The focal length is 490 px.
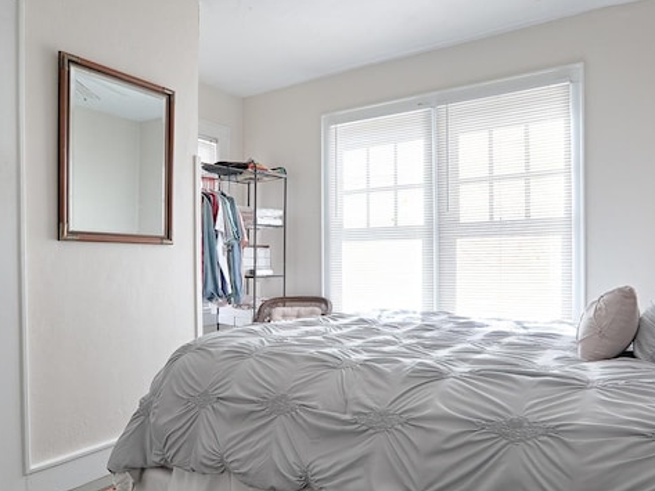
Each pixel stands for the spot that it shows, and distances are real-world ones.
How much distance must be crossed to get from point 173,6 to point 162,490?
2.65 m

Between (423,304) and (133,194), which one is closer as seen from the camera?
(133,194)

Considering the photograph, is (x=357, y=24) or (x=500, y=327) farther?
(x=357, y=24)

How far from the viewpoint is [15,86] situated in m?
2.32

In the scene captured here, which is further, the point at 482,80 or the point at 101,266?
the point at 482,80

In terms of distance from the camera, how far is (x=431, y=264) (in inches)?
147

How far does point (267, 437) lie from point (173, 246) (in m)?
1.88

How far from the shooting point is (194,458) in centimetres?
154

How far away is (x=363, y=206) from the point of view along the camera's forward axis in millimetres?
4118

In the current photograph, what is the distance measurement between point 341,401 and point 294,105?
3.60m

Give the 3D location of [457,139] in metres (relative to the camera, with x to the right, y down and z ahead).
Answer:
(0.97, -0.79, 3.65)

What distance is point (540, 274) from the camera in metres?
3.25

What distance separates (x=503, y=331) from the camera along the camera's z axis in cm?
203

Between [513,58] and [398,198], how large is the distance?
128cm

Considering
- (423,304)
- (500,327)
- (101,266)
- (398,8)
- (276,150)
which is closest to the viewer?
(500,327)

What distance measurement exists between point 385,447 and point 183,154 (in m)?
2.42

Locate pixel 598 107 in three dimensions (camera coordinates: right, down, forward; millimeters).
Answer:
(1733, -880, 3073)

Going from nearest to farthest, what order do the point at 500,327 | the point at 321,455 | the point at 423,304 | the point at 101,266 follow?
1. the point at 321,455
2. the point at 500,327
3. the point at 101,266
4. the point at 423,304

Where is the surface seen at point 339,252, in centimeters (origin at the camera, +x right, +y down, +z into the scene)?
(12, 6, 424)

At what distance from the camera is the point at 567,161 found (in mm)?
3201

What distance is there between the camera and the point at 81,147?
2.60m

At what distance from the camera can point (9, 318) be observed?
88.2 inches

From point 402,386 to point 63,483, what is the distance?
1.97 meters
